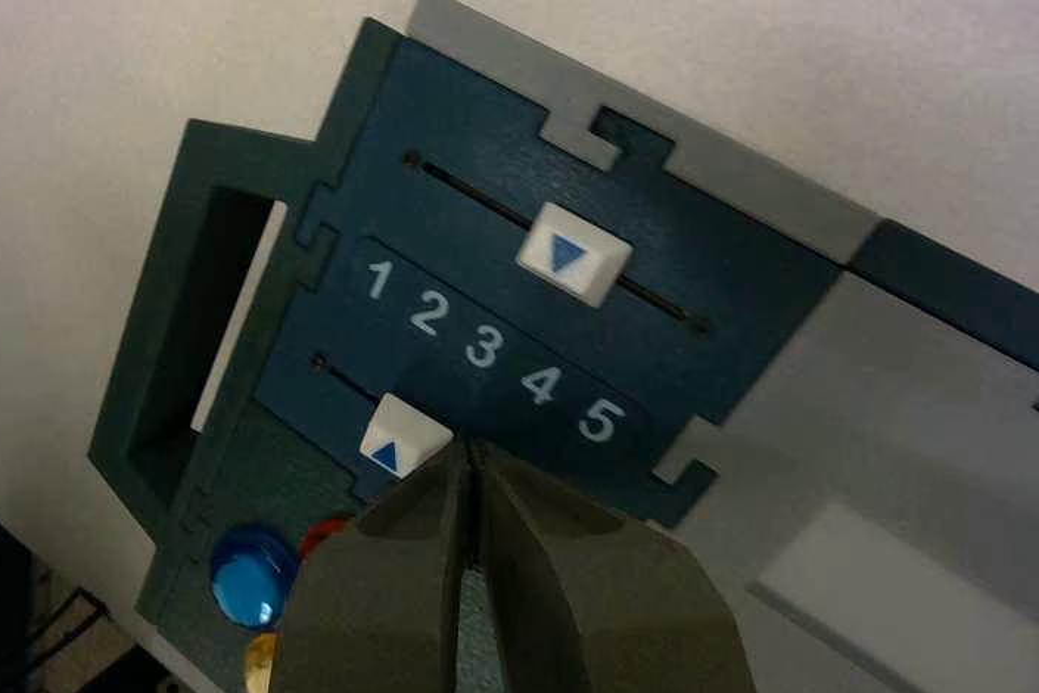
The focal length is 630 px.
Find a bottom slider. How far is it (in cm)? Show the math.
Pixel: (407, 437)
Endpoints: (384, 471), (421, 412)
Apparent size = √((421 - 384)² + (471 - 412)²) = 70 px
True size ≈ 1.6 cm
Distance = focal length × true size / apparent size = 630 × 1.6 / 70 = 14.4 cm
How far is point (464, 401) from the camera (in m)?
0.15
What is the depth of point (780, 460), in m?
0.12
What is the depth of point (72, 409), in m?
0.34
